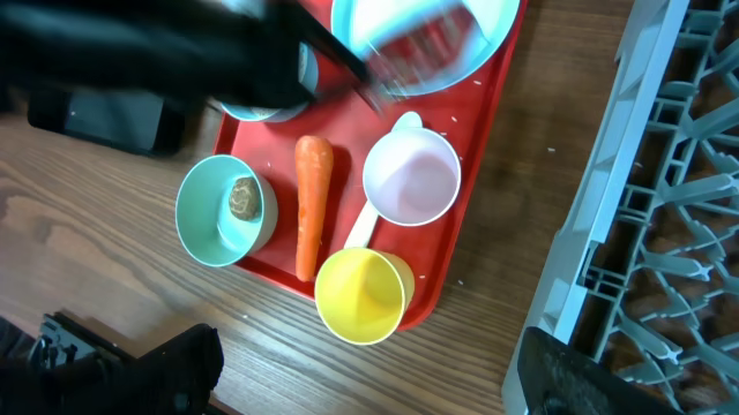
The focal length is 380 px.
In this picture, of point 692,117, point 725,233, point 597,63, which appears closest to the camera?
point 725,233

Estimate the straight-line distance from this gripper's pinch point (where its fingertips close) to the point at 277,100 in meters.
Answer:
0.167

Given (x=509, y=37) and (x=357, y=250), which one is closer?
(x=357, y=250)

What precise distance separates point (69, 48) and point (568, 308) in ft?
0.982

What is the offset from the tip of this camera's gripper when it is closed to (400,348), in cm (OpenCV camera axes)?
(3.4, 10.5, 27.4)

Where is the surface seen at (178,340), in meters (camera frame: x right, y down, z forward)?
(-0.040, 0.029, 0.080)

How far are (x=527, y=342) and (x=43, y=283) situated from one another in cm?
71.8

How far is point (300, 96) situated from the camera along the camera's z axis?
0.759 feet

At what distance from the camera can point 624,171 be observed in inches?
8.85

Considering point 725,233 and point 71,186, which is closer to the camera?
point 725,233

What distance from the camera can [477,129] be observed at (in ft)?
1.140

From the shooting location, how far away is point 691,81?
287 mm

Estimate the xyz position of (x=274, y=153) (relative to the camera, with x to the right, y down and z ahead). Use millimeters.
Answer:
(-105, -61, 430)

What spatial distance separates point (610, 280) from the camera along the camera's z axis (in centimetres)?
29.6

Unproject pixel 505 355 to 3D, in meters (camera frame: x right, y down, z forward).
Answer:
(0.125, 0.134, 0.335)

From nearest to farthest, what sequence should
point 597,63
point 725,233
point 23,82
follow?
point 23,82
point 725,233
point 597,63

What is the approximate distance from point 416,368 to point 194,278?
289 mm

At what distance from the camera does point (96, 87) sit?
183 mm

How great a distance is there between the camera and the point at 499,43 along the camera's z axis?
0.332 metres

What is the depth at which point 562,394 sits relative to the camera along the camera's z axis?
7.4 cm

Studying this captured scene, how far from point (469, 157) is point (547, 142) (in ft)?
0.227

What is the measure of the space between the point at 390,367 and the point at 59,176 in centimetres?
56.8

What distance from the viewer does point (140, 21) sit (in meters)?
0.174

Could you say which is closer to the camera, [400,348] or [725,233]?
[725,233]

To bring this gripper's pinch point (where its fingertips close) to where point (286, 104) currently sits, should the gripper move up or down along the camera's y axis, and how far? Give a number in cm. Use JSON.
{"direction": "up", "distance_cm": 9.7}

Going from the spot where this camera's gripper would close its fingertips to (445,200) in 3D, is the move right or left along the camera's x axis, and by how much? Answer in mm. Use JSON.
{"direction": "right", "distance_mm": 60}

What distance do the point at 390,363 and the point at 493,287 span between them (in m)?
0.127
